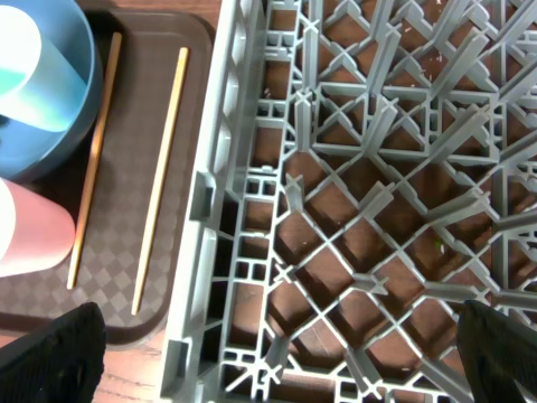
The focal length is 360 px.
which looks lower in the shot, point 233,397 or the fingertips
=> Point 233,397 is lower in the shot.
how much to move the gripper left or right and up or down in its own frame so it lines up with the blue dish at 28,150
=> Move 0.227m to the left and 0.025m down.
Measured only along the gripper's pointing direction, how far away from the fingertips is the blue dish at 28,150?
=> It's 0.246m.
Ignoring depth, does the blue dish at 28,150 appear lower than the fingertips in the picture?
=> No.
